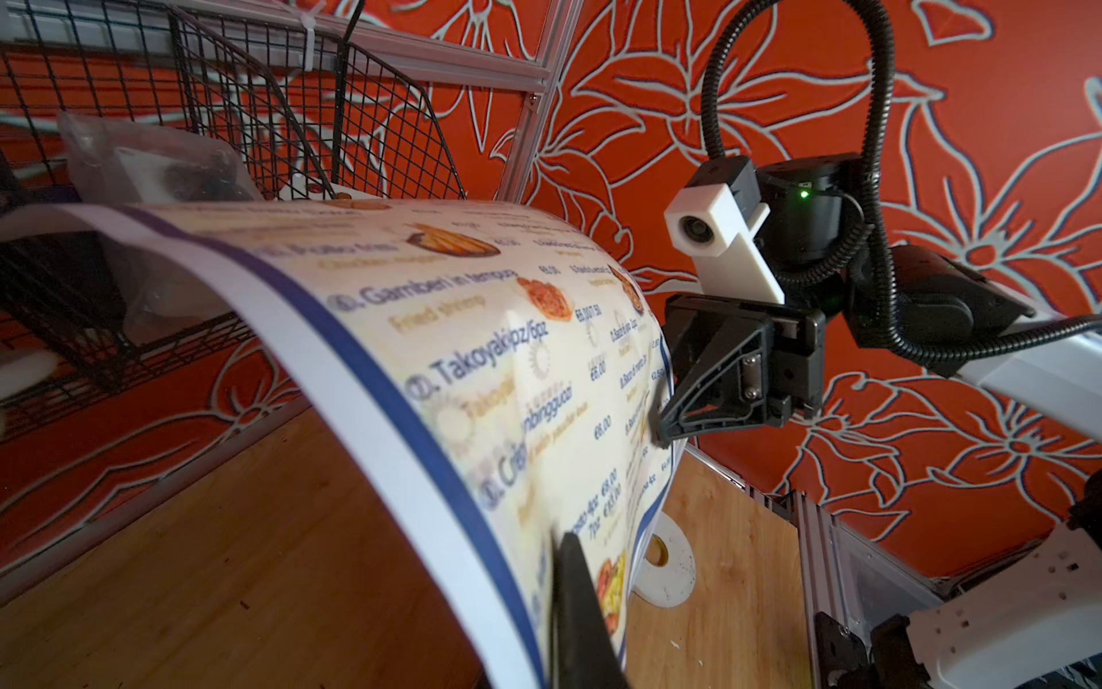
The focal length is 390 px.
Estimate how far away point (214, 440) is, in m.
0.431
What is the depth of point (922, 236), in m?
0.510
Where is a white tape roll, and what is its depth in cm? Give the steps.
Location: (663, 582)
Opposite edges: (656, 605), (683, 533)
Apparent span = sqrt((683 - 656)^2 + (605 - 533)^2) = 77 px
True span: about 10.3 cm
Depth = focal length * true span / apparent span = 390 * 10.3 / 77 = 52.2 cm
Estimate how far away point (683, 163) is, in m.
0.598
